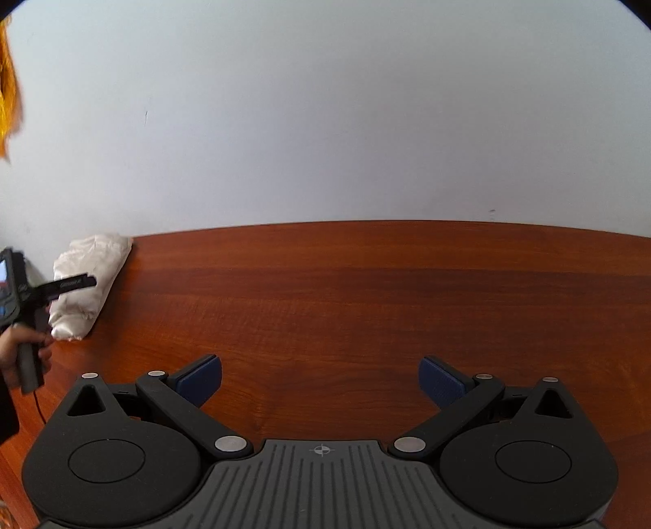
Out of the worktop at <366, 285> and the garment at <101, 261>, which one is the farther away?
a. the worktop
b. the garment

b

distance from the plain pale wall at <325, 121> to the worktop at <366, 285>?
a. 0.298 meters
b. 0.211 meters

b

how far past pixel <479, 43> is pixel <84, 276>, depth-wise
a. 0.049 meters
b. 0.099 meters

b

What's the distance from my viewpoint to the plain pale wall at <325, 121>?
a. 0.169 meters
b. 0.084 meters
c. 0.041 meters
d. 0.341 meters

d

What's the depth of pixel <288, 92> in this frame?
a. 0.487 meters
b. 0.317 meters

b

